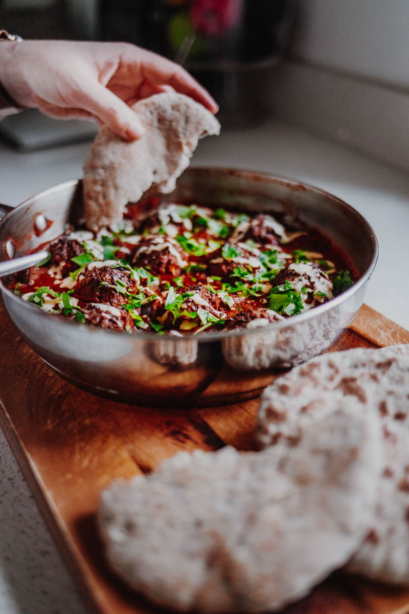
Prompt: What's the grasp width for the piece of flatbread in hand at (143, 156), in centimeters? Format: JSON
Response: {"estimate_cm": 6.7}

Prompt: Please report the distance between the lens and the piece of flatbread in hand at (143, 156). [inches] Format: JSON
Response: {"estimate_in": 22.2}

